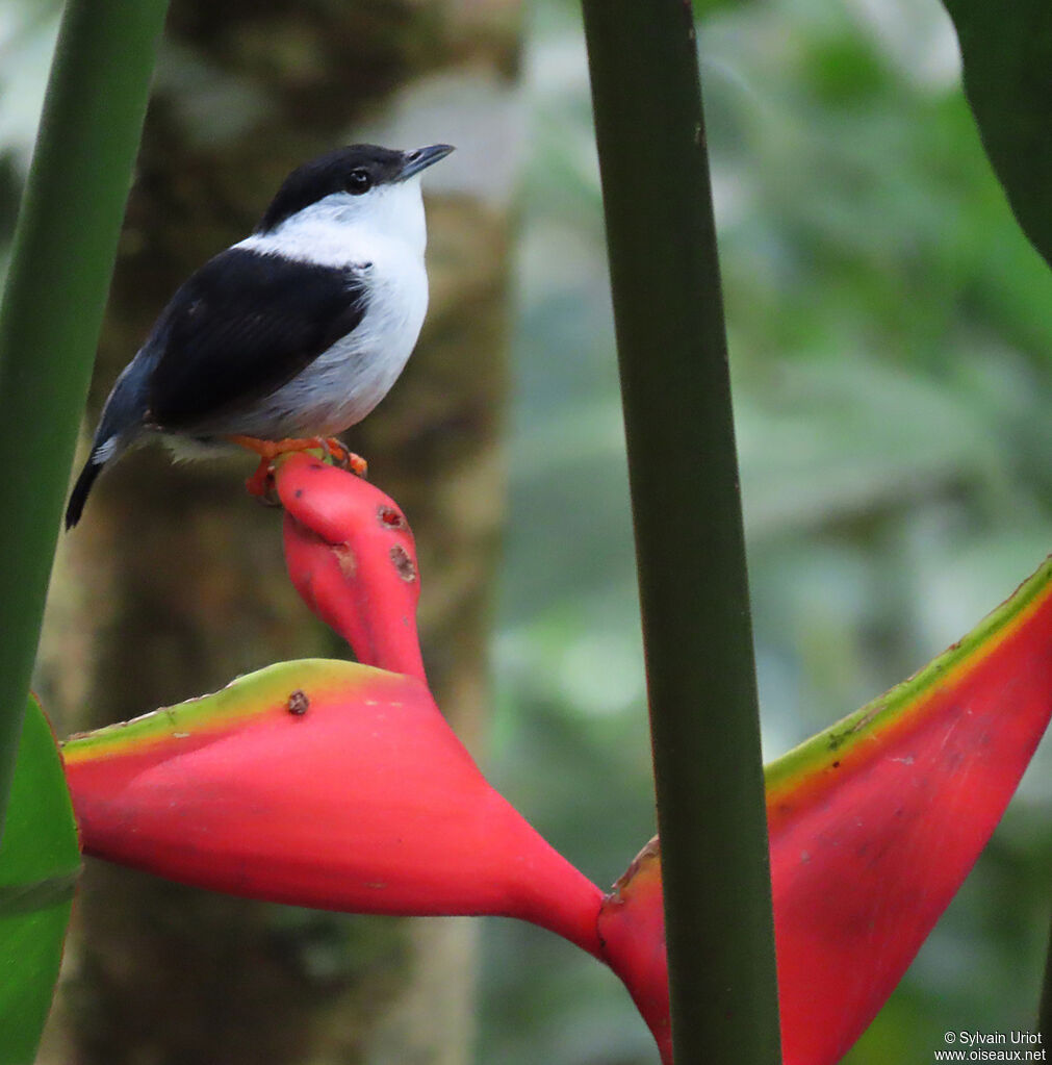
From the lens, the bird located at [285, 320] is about 16in away.
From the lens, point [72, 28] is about 12in away.
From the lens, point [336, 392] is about 15in away.
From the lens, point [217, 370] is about 15in away.
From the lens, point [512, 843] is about 14in away.
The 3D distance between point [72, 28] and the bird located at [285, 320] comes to 4in.
